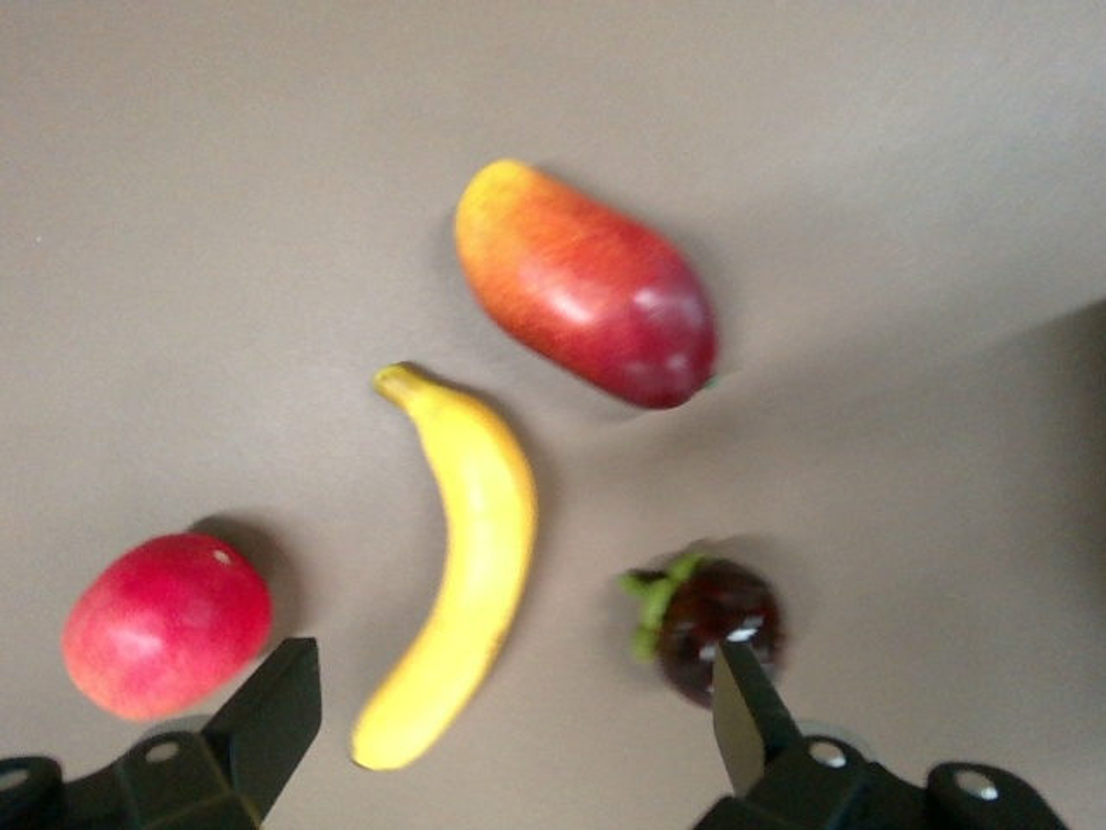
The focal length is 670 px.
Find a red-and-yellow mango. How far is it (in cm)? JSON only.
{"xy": [588, 286], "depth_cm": 24.3}
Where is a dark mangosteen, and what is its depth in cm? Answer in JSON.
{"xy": [718, 625], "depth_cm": 26.6}
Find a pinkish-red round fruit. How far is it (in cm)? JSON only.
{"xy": [165, 625], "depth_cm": 27.0}
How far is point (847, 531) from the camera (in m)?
0.305
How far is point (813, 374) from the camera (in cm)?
29.6
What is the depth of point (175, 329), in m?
0.315
